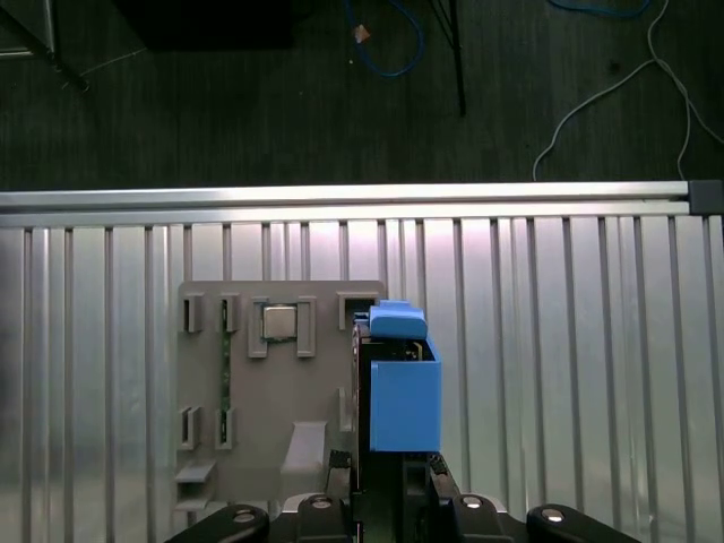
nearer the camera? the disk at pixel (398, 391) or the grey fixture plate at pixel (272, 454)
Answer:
The closer one is the disk.
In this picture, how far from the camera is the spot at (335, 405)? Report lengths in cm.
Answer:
Approximately 44.5 cm.
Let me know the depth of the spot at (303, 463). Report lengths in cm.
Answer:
31.8 cm or so.
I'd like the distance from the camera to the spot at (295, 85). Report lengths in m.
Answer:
The spot at (295, 85) sits about 1.298 m away.
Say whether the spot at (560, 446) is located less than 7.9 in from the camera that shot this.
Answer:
No.
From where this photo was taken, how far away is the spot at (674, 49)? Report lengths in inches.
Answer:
The spot at (674, 49) sits about 54.4 in away.
